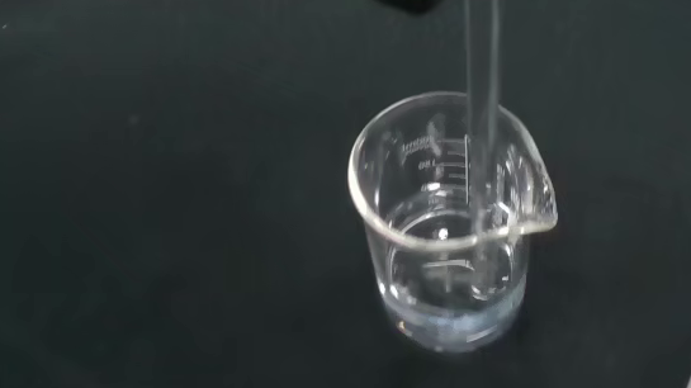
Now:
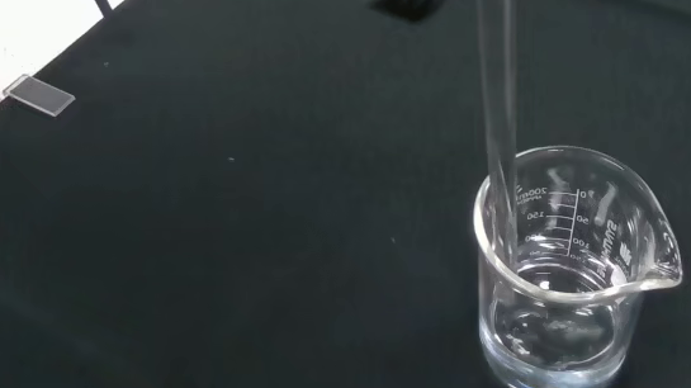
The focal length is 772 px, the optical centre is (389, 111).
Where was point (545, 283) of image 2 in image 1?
[444, 232]
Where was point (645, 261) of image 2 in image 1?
[525, 205]
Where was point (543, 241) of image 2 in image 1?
[438, 190]
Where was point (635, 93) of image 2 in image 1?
[547, 35]
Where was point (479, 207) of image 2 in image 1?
[356, 160]
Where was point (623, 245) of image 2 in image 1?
[512, 189]
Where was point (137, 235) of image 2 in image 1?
[37, 202]
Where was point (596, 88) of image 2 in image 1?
[508, 31]
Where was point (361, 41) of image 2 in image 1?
out of view
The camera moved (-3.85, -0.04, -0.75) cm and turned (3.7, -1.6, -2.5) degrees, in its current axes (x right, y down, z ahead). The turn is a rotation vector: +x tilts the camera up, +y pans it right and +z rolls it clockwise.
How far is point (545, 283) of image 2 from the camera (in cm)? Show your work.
In image 1: (444, 232)
Lens distortion: small
Corrected for the turn = (444, 232) rotated by (-3.7, 1.6, 2.5) degrees = (460, 287)
Parallax in x = 460 - 545 = -85 px
Pixels from centre = 460 - 389 = 71 px
Depth = (focal length · move right - pixels from centre · move ahead) / parallax = (772 · (-3.85) - 71 · (-0.75)) / (-85) = (-2972.2 - (-53.25)) / (-85) = -2918.95 / (-85) = 34.3 cm
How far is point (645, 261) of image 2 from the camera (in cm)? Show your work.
In image 1: (525, 205)
Lens distortion: small
Corrected for the turn = (525, 205) rotated by (-3.7, 1.6, 2.5) degrees = (543, 263)
Parallax in x = 543 - 645 = -102 px
Pixels from centre = 543 - 389 = 154 px
Depth = (focal length · move right - pixels from centre · move ahead) / parallax = (772 · (-3.85) - 154 · (-0.75)) / (-102) = (-2972.2 - (-115.5)) / (-102) = -2856.7 / (-102) = 28.0 cm
